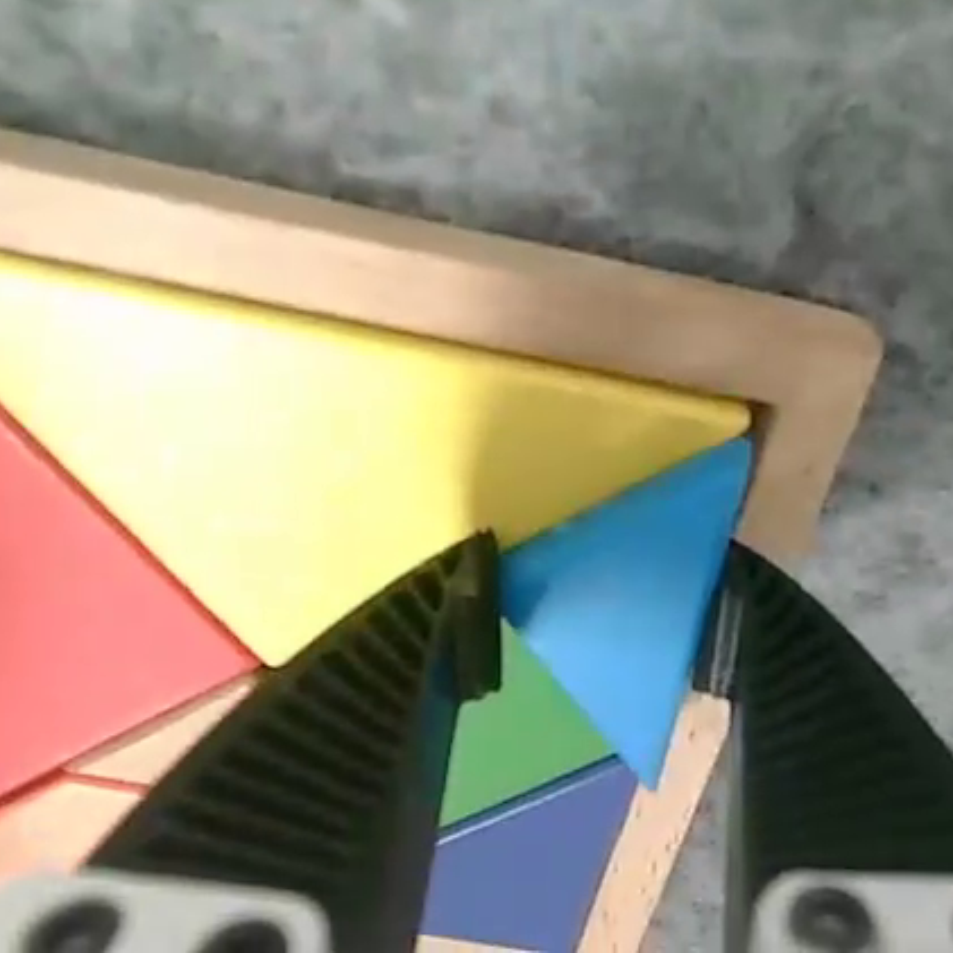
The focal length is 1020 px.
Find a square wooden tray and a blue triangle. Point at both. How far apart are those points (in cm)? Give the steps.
Square wooden tray: pixel (313, 243), depth ≈ 10.8 cm
Blue triangle: pixel (630, 557), depth ≈ 11.6 cm
Gap across the image ≈ 4.8 cm
Depth gap = 11.6 - 10.8 = 0.8 cm
Distance = √(gap across the image² + depth gap²) = √(4.8² + 0.8²) = 4.9 cm
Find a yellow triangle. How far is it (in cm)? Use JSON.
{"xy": [268, 435], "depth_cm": 11.9}
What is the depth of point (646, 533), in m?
0.117
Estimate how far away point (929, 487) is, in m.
0.132
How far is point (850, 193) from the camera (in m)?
0.114
